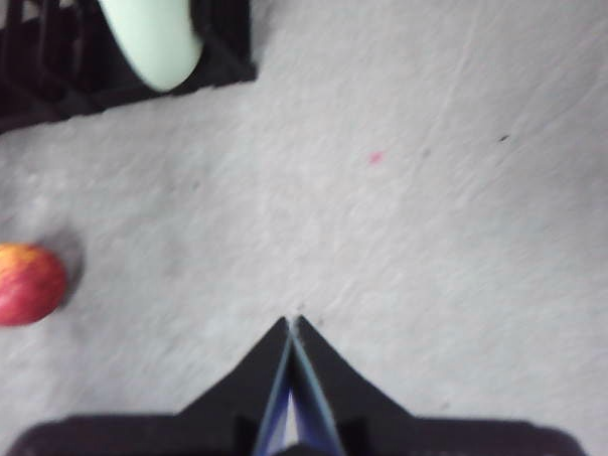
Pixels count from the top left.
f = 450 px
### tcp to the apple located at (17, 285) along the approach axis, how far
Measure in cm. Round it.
23

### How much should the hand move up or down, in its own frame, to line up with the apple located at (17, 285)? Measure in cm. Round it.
10 down

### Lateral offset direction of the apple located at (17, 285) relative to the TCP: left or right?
left

